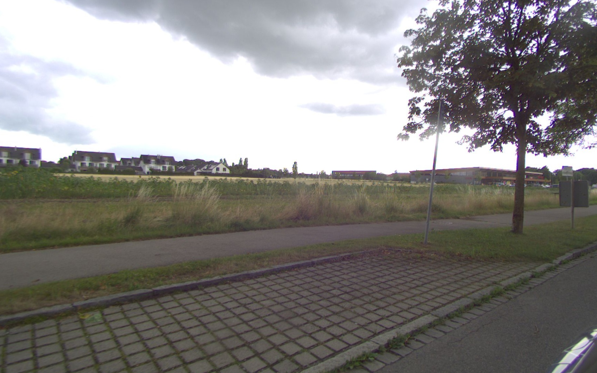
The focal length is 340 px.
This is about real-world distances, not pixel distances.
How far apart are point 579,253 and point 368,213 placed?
20.9ft

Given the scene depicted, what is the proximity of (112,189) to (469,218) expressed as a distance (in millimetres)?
20294

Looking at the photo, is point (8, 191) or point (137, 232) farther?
point (8, 191)

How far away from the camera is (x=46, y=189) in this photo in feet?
64.9

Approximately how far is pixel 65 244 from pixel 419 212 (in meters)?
11.8

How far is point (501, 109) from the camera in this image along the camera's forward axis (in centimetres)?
956

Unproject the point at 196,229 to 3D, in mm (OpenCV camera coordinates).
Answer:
(-2400, 962, 8087)

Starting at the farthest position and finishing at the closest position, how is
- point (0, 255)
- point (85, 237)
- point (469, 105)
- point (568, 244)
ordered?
point (469, 105), point (568, 244), point (85, 237), point (0, 255)

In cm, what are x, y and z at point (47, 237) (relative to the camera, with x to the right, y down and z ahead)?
(-493, 97, 678)

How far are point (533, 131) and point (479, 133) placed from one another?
4.93 ft

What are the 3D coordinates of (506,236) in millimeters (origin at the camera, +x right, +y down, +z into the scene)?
(4870, 1119, 8066)

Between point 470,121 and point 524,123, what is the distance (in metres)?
1.65

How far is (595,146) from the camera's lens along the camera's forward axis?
59.0 feet

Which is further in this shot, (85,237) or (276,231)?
(276,231)

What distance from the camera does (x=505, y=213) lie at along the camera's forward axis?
15958mm

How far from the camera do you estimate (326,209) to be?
11.2m

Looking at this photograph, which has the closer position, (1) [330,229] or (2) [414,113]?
(1) [330,229]

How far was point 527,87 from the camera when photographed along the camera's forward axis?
296 inches

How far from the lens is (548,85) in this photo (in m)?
7.30

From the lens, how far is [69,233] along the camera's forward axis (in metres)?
7.00

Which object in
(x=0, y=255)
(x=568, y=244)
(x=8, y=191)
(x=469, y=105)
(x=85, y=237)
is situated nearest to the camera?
(x=0, y=255)

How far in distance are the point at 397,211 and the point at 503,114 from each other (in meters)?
4.68

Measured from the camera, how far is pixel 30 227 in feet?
22.9
